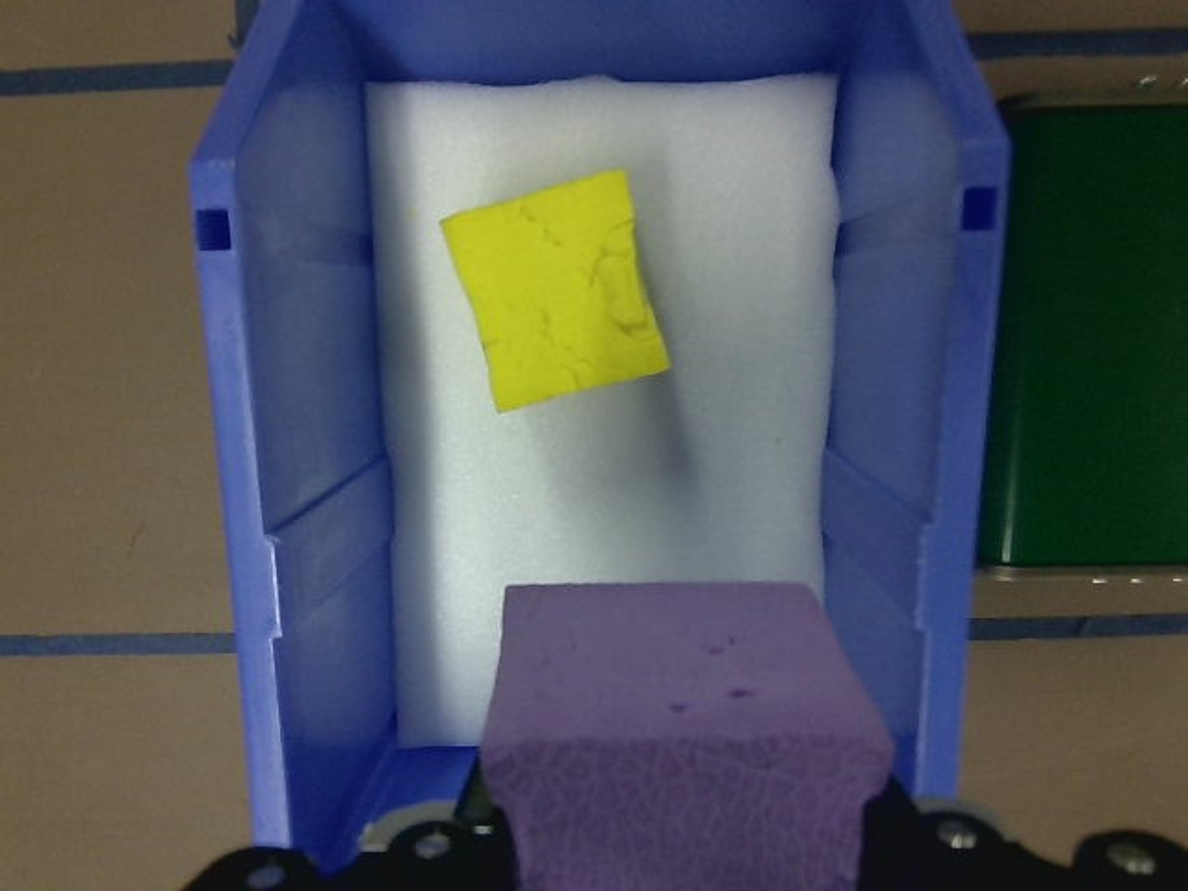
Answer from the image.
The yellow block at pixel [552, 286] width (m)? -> roughly 0.051 m
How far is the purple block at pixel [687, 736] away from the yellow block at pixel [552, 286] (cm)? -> roughly 16.8 cm
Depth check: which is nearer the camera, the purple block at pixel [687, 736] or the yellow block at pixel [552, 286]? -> the purple block
